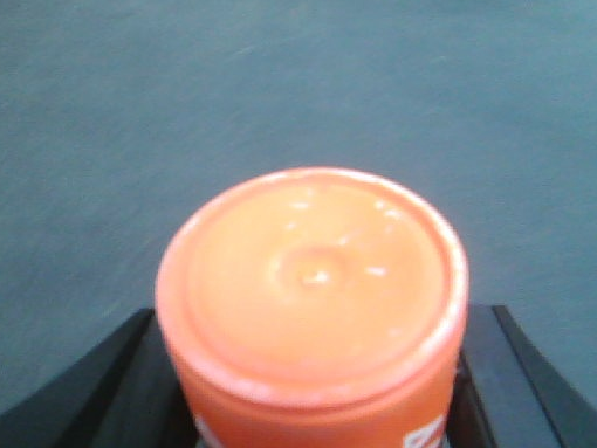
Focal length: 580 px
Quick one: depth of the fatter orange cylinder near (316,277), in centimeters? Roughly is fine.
The fatter orange cylinder near (316,277) appears at a camera distance of 9 cm.
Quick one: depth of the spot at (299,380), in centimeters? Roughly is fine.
The spot at (299,380) appears at a camera distance of 8 cm.
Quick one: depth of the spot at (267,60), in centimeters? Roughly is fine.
The spot at (267,60) appears at a camera distance of 44 cm.
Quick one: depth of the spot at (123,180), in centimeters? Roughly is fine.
The spot at (123,180) appears at a camera distance of 32 cm.
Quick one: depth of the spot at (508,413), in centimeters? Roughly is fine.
The spot at (508,413) appears at a camera distance of 8 cm.
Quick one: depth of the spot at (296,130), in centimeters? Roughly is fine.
The spot at (296,130) appears at a camera distance of 38 cm.
